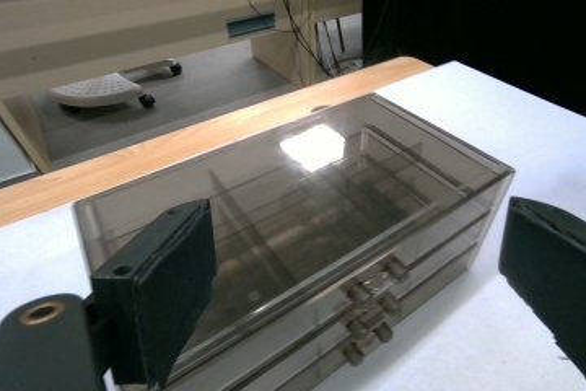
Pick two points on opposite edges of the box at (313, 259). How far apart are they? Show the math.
True size ~ 16.8 cm
Edges: (268, 133), (353, 366)
Apparent size = sqrt((353 - 268)**2 + (366 - 133)**2) = 248 px
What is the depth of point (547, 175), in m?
0.38
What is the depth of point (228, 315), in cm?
15.0
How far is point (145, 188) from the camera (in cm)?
21.4
